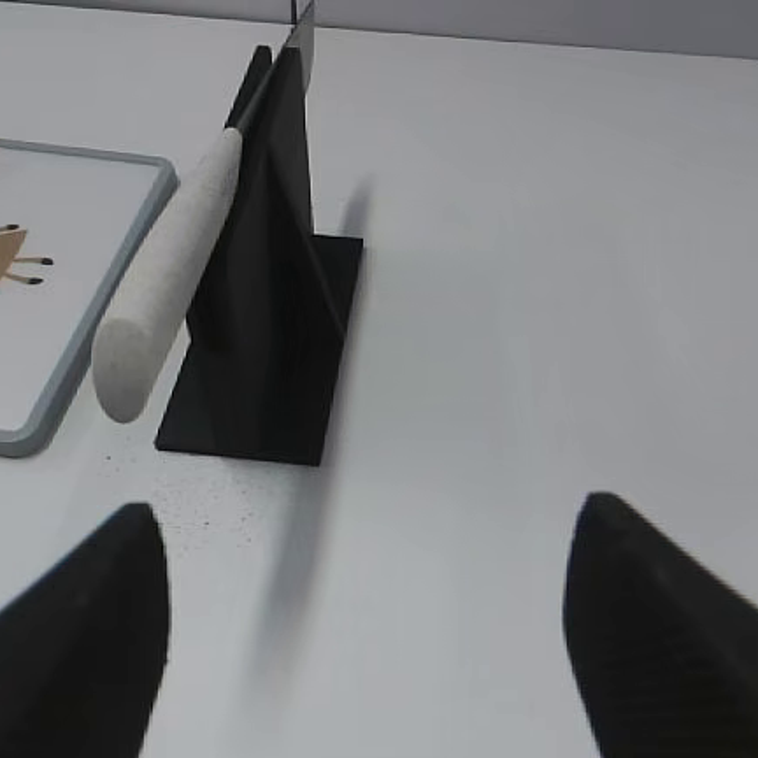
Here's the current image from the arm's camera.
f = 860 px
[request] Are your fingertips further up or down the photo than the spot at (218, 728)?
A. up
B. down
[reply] A
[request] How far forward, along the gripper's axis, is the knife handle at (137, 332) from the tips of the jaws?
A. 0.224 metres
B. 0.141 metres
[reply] B
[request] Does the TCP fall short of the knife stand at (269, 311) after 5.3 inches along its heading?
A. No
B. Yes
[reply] B
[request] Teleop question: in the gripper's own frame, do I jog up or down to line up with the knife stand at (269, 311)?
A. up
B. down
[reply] B
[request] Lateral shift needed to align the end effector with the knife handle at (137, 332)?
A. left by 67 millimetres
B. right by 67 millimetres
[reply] A
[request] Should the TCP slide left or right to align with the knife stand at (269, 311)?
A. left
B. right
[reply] A
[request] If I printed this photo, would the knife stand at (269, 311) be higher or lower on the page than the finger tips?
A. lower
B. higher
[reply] B
